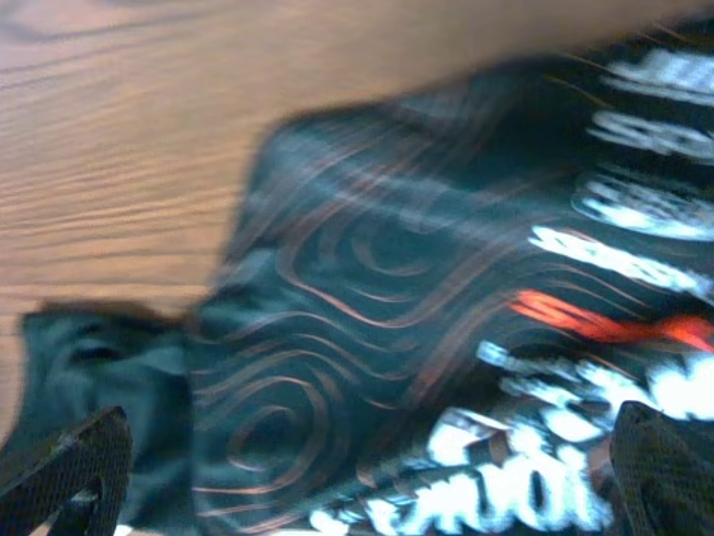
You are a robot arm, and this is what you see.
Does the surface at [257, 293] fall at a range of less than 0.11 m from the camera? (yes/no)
no

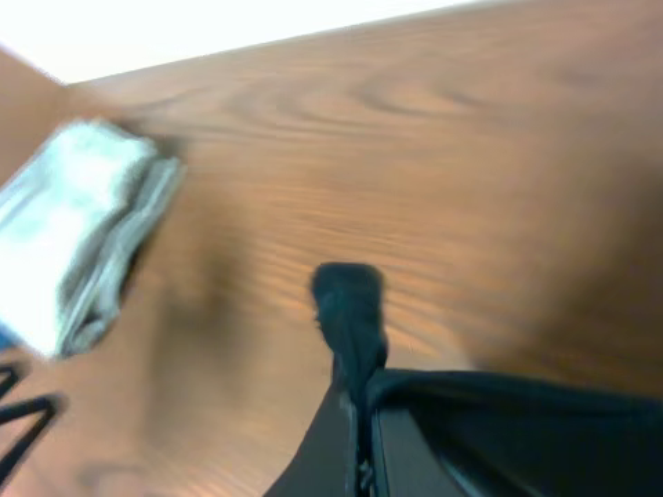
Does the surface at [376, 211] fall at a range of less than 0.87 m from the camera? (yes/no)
yes

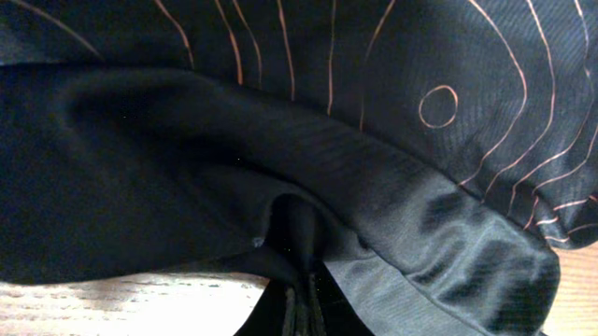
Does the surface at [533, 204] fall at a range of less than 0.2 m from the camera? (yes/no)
yes

